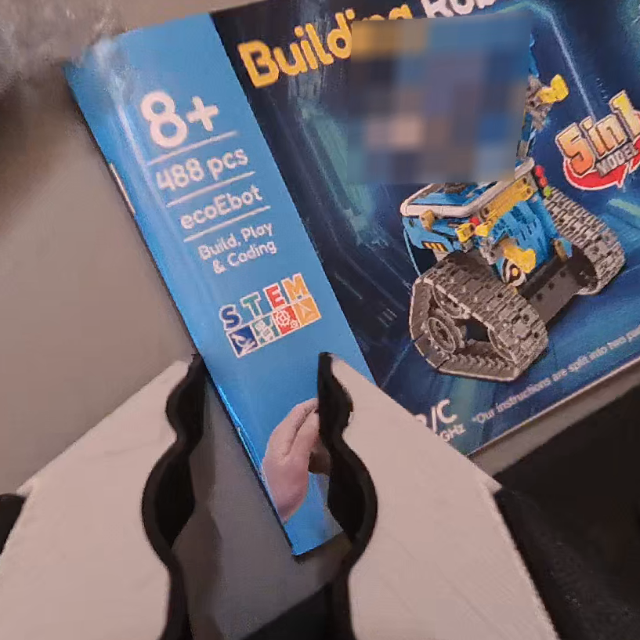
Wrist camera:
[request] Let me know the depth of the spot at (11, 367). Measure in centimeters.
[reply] 13.9 cm.
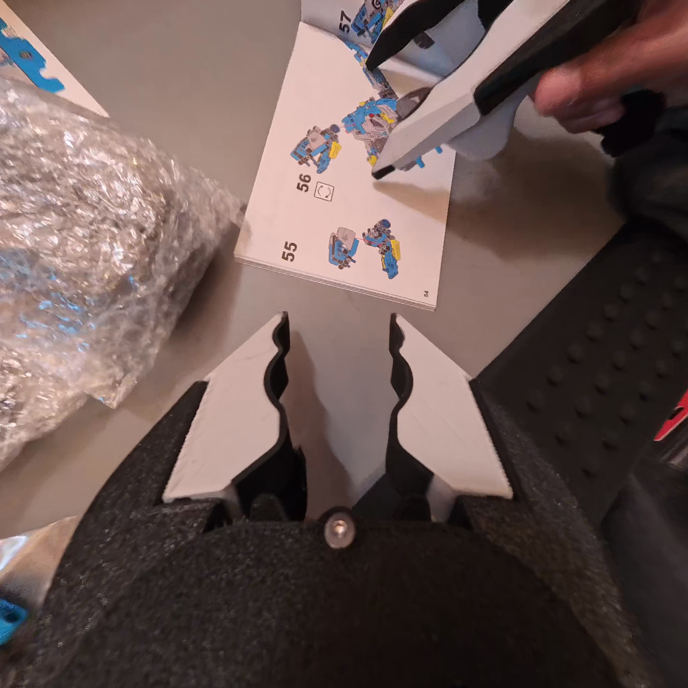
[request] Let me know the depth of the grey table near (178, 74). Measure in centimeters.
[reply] 18.1 cm.
